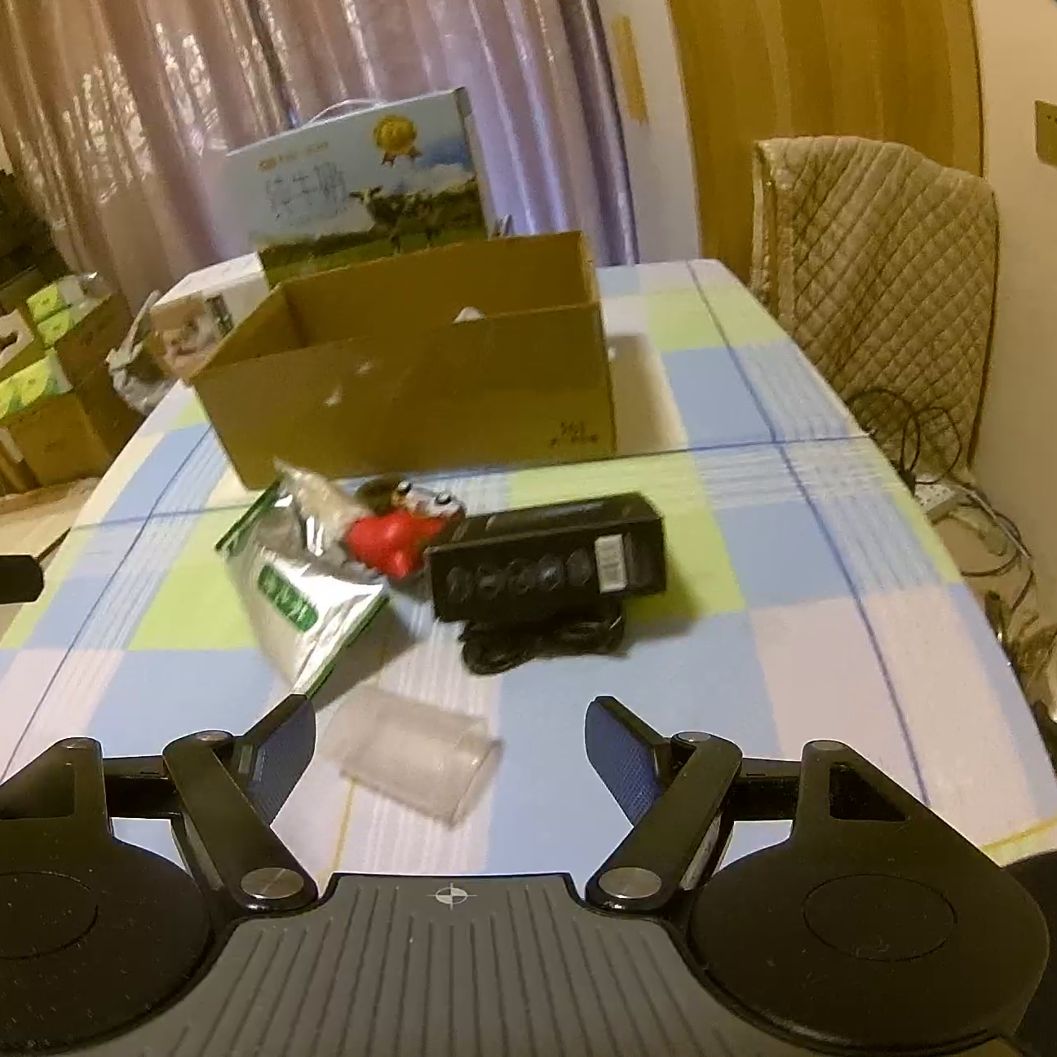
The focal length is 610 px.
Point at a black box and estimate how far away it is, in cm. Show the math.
Pixel: (522, 565)
Opposite edges: (431, 579), (664, 545)
Size in pixels = √((664 − 431)² + (579 − 545)²) = 235 px
Actual size ≈ 12.3 cm
Distance from the camera = focal length × actual size / size in pixels = 610 × 12.3 / 235 = 31.9 cm
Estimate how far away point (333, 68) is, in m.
1.192
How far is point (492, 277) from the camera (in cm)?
56.1
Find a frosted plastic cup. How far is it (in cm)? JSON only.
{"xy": [426, 757], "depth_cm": 30.8}
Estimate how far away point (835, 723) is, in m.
0.259
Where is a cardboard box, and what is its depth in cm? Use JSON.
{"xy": [354, 370], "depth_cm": 43.2}
